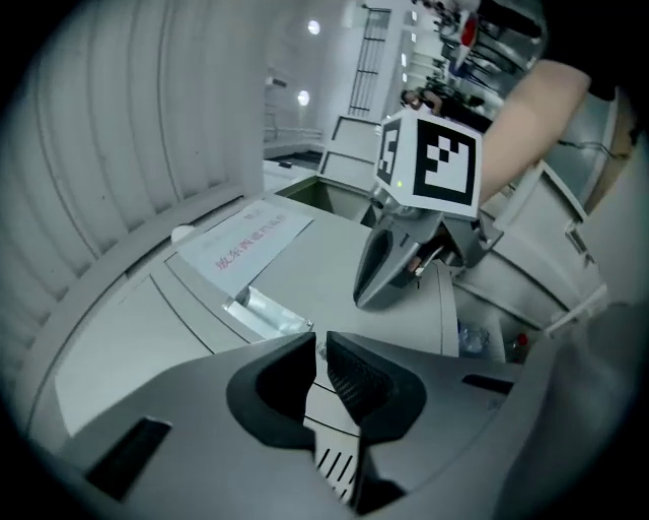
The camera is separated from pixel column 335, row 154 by 52 centimetres.
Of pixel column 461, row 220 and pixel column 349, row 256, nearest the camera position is pixel column 461, row 220.
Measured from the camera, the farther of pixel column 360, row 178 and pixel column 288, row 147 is pixel column 288, row 147.
